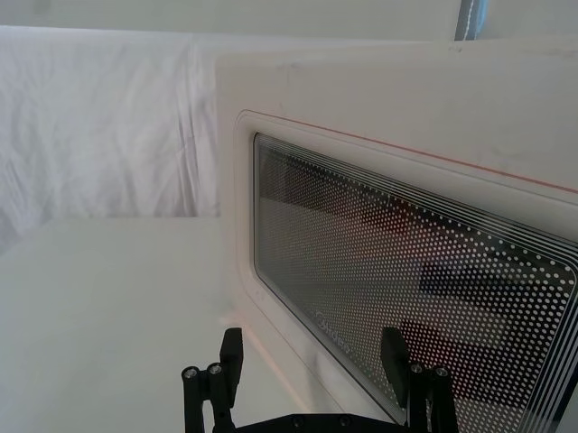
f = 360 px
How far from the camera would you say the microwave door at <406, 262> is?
About 18.0 cm.
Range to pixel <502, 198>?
About 12.5 cm.
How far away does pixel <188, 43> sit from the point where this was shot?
About 60.1 cm.
